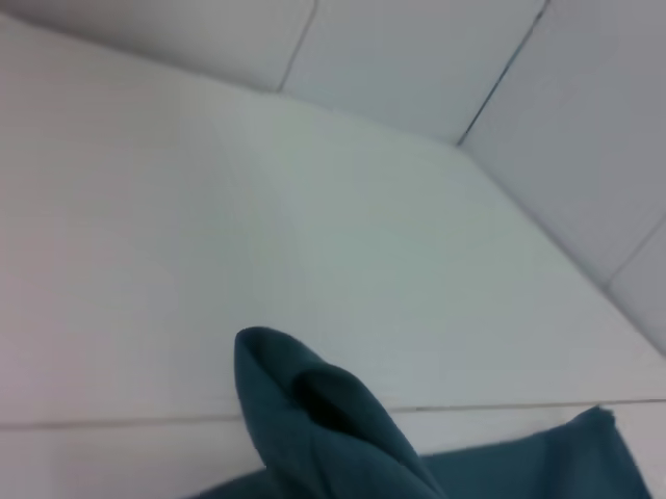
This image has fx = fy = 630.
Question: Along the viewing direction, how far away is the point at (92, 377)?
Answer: Close to 15.9 inches.

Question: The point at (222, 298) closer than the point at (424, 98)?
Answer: yep

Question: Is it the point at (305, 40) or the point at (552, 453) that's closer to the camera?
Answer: It's the point at (552, 453).

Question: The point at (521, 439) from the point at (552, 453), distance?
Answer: Around 1.1 inches.

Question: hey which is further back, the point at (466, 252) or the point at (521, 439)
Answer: The point at (466, 252) is the more distant one.

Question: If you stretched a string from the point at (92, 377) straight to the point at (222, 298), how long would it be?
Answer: Just about 5.5 inches.

